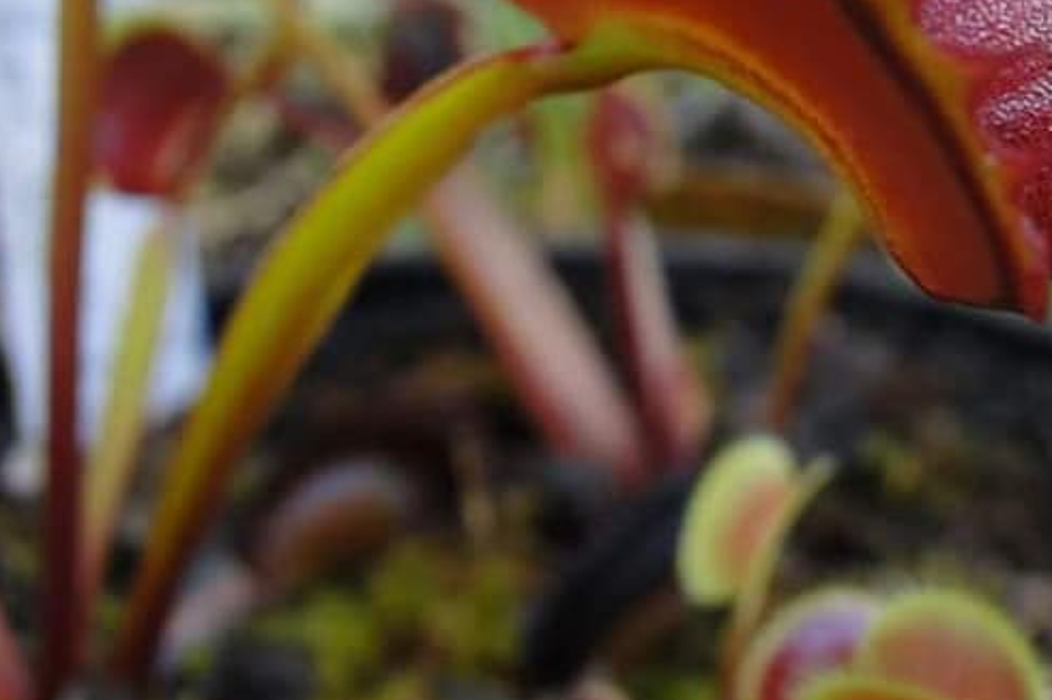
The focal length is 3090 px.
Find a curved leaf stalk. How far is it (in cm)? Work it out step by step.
Pixel: (327, 286)
Edge pixels: (114, 660), (597, 35)
Size in pixels = sqrt((597 - 114)**2 + (660 - 35)**2) = 790 px
Physical size ~ 3.4 cm
Distance from the camera = focal length * physical size / size in pixels = 3090 * 3.4 / 790 = 13.3 cm
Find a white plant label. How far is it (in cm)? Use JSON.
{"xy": [24, 144], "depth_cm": 16.7}
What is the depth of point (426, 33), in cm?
17.7
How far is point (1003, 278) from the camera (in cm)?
10.6
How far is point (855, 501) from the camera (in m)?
0.180
